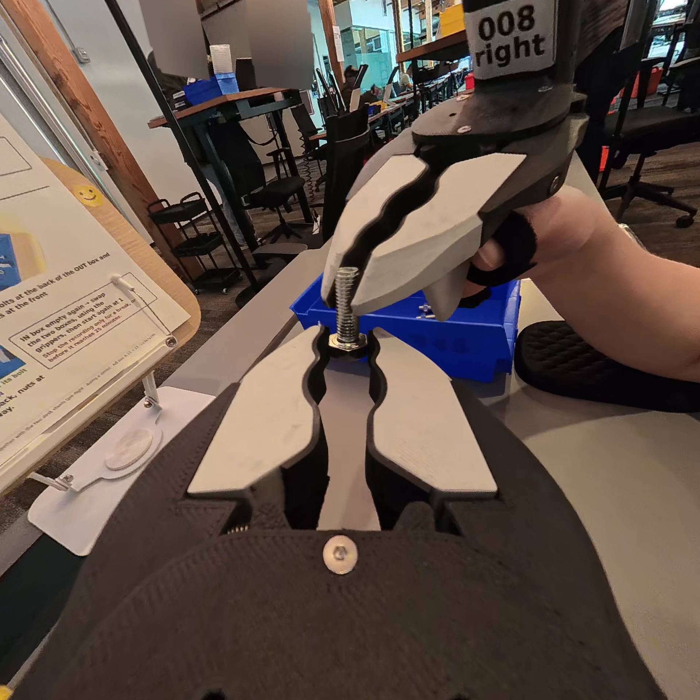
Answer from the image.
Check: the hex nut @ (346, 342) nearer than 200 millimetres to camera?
yes
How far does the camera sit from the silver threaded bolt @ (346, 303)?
approximately 11.5 centimetres
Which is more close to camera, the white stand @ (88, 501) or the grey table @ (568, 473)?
the grey table
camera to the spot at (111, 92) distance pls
approximately 377.1 centimetres
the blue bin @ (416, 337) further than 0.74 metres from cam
no
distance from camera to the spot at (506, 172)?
approximately 11.5 centimetres
